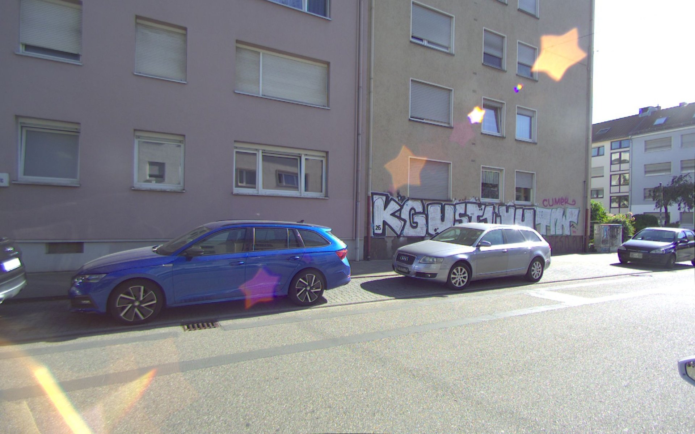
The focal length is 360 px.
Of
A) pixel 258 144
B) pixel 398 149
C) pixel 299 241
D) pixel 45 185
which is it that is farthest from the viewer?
pixel 398 149

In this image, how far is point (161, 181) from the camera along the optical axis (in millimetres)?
9382

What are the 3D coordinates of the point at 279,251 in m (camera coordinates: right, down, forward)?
(-1.23, 0.53, 6.22)

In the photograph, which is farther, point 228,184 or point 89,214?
point 228,184

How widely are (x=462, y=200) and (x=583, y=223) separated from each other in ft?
27.7

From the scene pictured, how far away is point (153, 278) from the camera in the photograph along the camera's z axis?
5.25m

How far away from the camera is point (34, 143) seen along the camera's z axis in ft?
27.2

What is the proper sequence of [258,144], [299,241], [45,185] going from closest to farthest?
[299,241] → [45,185] → [258,144]

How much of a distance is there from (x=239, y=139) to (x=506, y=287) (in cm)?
805

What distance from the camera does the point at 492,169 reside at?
607 inches

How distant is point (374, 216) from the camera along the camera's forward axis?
12.3m

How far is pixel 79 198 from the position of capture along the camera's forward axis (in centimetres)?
842

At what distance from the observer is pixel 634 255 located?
13.5 m

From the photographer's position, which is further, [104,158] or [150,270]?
[104,158]

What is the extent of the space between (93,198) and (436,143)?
36.0 ft

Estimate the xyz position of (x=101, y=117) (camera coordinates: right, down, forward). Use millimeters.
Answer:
(-5969, -2362, 8570)

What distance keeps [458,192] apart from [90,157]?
11.9 meters

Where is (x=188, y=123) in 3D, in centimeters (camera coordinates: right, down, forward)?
(-432, -246, 951)

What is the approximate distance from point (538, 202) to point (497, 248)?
938 centimetres

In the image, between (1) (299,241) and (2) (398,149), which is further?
(2) (398,149)

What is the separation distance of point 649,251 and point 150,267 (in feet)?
52.6

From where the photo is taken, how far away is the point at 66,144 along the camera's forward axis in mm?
8583

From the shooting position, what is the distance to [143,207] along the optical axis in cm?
900
